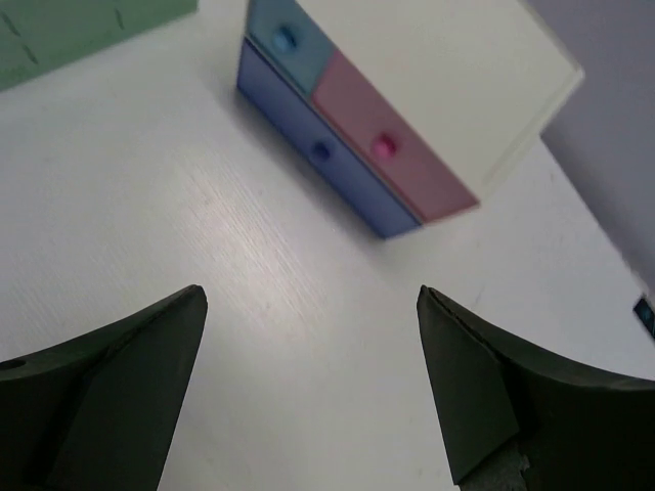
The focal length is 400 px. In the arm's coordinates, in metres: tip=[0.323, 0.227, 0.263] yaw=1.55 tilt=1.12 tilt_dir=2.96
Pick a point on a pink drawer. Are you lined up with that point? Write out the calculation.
Pink drawer: pixel (344, 96)
Where the gripper would land if lowered straight down: (241, 320)
Error right in the image ≈ 0.057 m
Error up in the image ≈ 0.166 m
Image right, in the arm's axes = (cos(yaw), sin(yaw)) = (cos(1.55), sin(1.55)) = (0.021, 1.000)
Image up, in the arm's axes = (-sin(yaw), cos(yaw)) = (-1.000, 0.021)
Move = error right × image right + error up × image up = 0.057 × (0.021, 1.000) + 0.166 × (-1.000, 0.021) = (-0.165, 0.060) m
Target = tip + move = (0.323, 0.227) + (-0.165, 0.060) = (0.158, 0.287) m
Distance to move = √((-0.165)² + 0.060²) = 0.176 m
Lined up (within 0.02 m)? 0.176 ≥ 0.02, so no
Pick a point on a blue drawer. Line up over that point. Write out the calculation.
Blue drawer: pixel (260, 84)
Where the gripper would land if lowered straight down: (241, 320)
Error right in the image ≈ 0.001 m
Error up in the image ≈ 0.218 m
Image right, in the arm's axes = (cos(yaw), sin(yaw)) = (cos(1.55), sin(1.55)) = (0.021, 1.000)
Image up, in the arm's axes = (-sin(yaw), cos(yaw)) = (-1.000, 0.021)
Move = error right × image right + error up × image up = 0.001 × (0.021, 1.000) + 0.218 × (-1.000, 0.021) = (-0.218, 0.006) m
Target = tip + move = (0.323, 0.227) + (-0.218, 0.006) = (0.105, 0.233) m
Distance to move = √((-0.218)² + 0.006²) = 0.218 m
Lined up before moving (within 0.02 m)? 0.218 ≥ 0.02, so no
